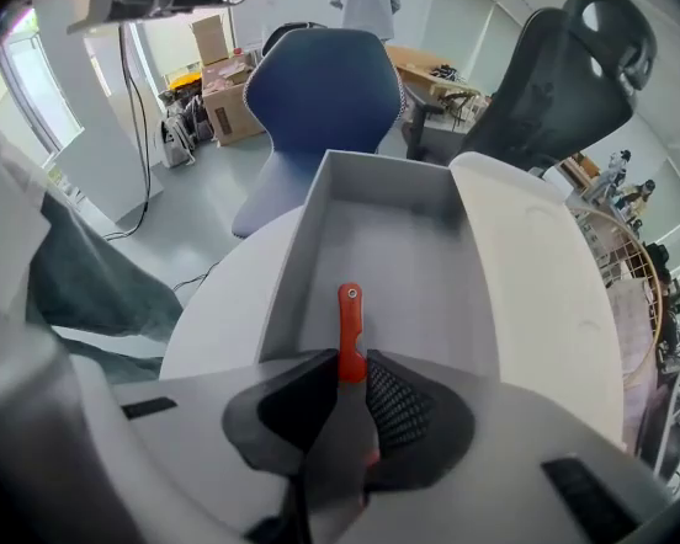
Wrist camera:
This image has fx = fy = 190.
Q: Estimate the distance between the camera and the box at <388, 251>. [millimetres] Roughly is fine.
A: ~144 millimetres
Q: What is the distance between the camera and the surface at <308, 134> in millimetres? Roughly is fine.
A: ~509 millimetres
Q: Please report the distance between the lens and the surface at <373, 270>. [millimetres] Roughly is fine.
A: ~138 millimetres
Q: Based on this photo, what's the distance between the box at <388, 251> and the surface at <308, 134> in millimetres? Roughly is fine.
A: ~578 millimetres
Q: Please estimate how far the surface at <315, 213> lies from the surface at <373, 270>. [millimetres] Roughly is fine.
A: ~60 millimetres
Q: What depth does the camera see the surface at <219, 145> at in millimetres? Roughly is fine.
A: ~1315 millimetres
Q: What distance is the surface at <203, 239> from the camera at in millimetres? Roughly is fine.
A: ~946 millimetres
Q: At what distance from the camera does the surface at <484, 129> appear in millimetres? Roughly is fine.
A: ~309 millimetres
